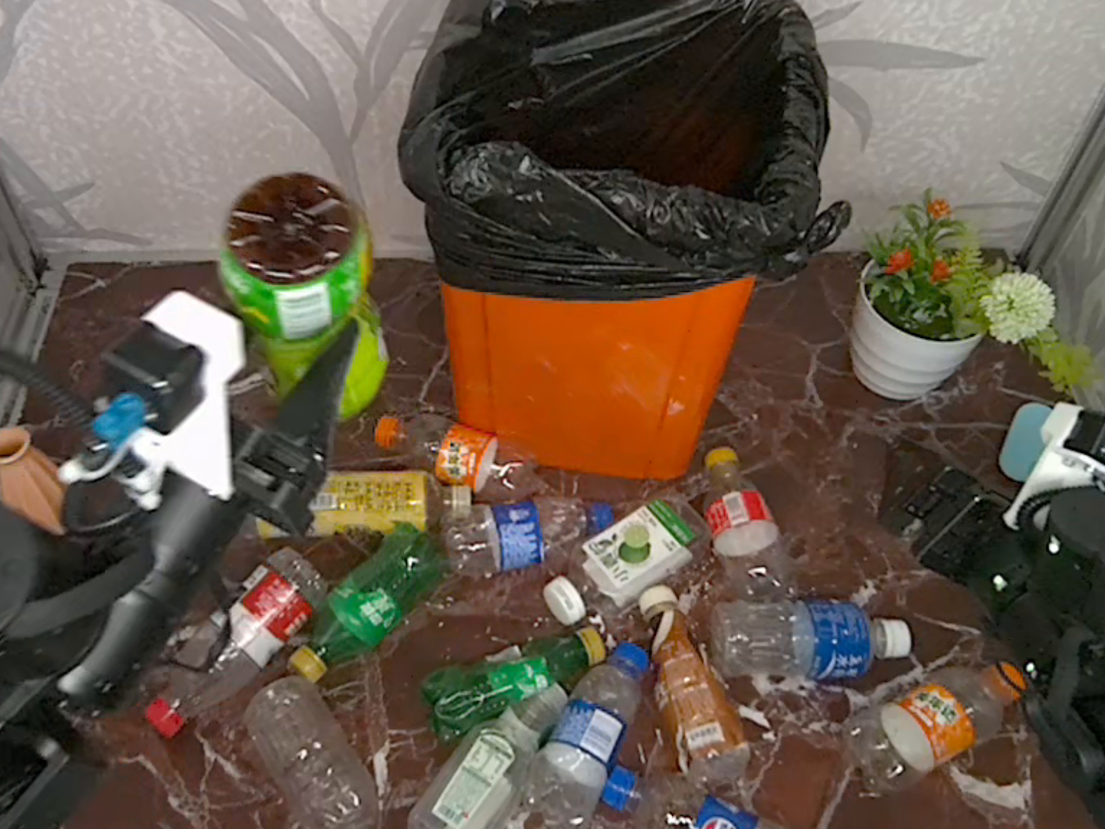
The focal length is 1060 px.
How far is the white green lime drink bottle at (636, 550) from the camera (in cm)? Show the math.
Real span ≈ 11.4 cm
Opposite edges: (585, 584), (687, 516)
Span in the image = √((687 - 585)² + (584 - 516)²) = 123 px
Depth = focal length × real span / span in the image = 1060 × 11.4 / 123 = 98.2 cm
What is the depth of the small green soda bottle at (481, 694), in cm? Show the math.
Real span ≈ 10.5 cm
Opposite edges: (416, 706), (546, 682)
Span in the image = √((546 - 416)² + (706 - 682)²) = 132 px
Depth = focal length × real span / span in the image = 1060 × 10.5 / 132 = 84.3 cm
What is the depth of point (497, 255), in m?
0.81
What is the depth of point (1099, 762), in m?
0.55
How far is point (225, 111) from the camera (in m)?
1.12
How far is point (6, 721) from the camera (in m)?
0.41
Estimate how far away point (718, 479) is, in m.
1.02
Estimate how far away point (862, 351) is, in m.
1.08
